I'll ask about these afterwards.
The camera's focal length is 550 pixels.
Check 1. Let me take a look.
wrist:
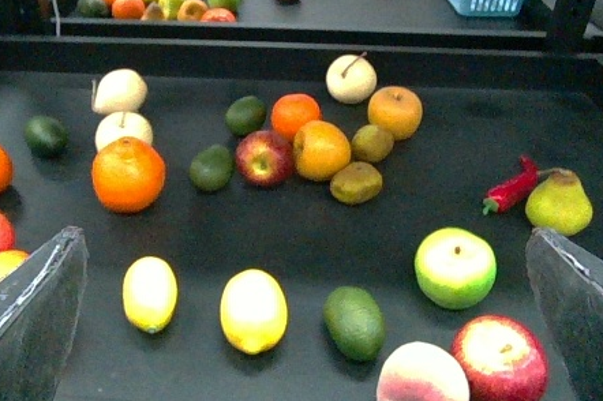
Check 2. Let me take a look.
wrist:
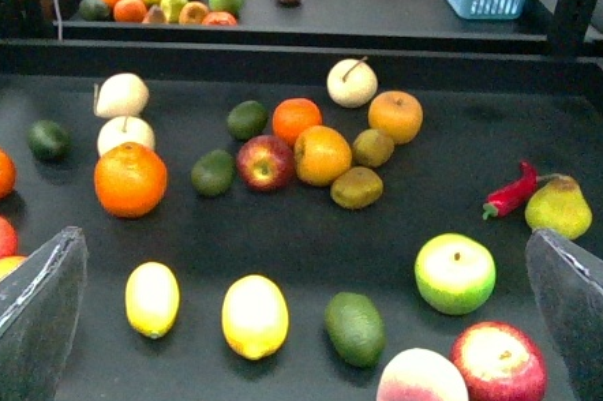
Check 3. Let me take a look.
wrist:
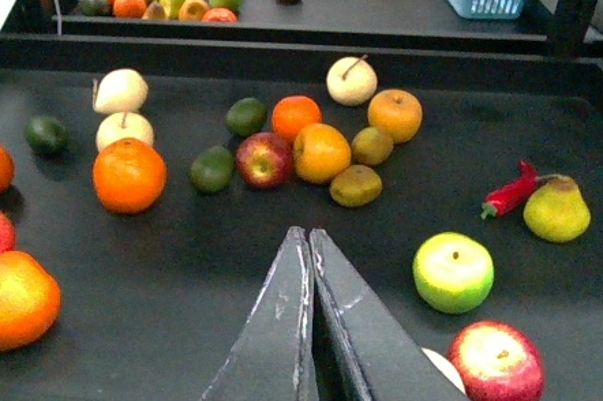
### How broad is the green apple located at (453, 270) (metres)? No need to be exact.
about 0.08 meters

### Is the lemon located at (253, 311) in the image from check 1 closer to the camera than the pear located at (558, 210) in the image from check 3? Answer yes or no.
yes

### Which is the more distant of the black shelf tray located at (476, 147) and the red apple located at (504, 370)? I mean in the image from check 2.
the black shelf tray

